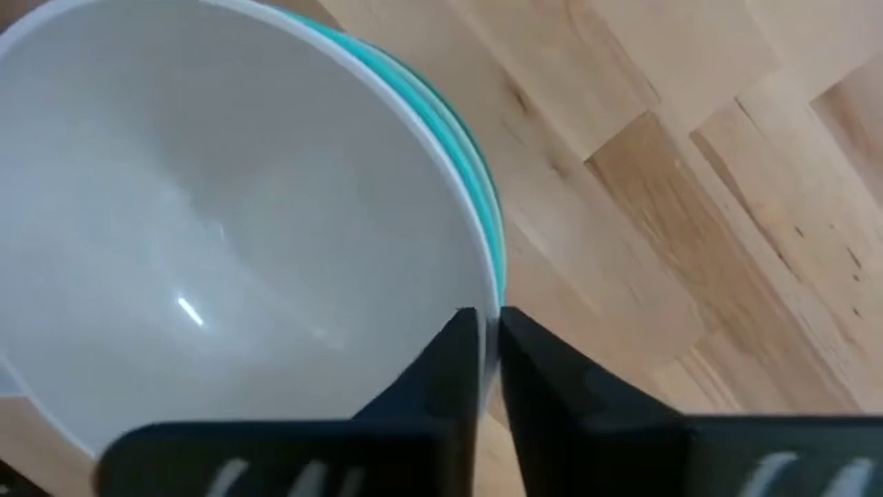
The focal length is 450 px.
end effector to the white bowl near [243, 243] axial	5.5 cm
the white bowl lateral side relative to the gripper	left
